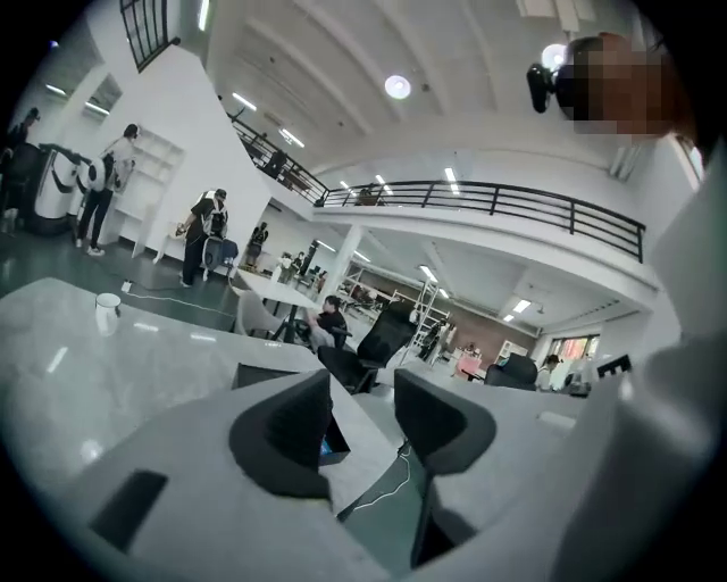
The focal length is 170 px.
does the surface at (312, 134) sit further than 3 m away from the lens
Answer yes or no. yes
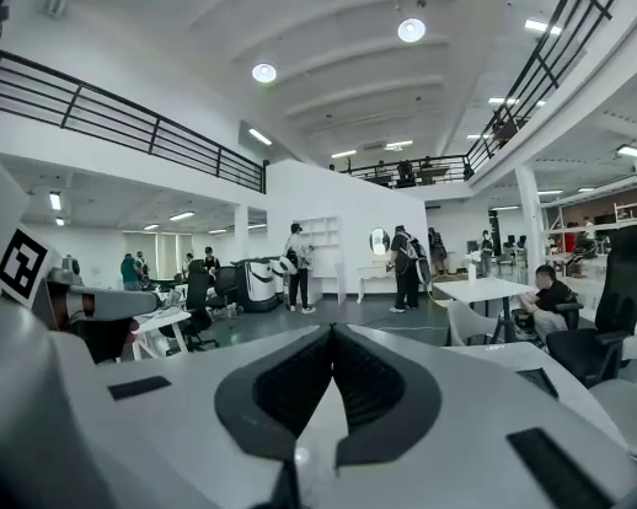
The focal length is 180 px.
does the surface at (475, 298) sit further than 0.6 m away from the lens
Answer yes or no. yes
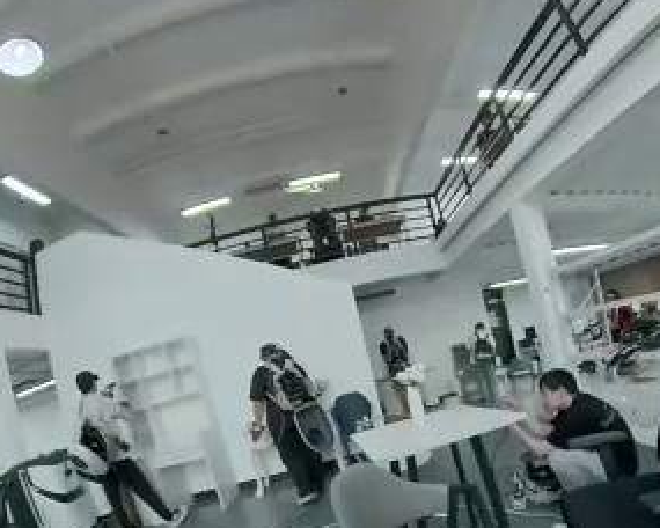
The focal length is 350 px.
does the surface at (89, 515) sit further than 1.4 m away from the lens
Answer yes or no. yes
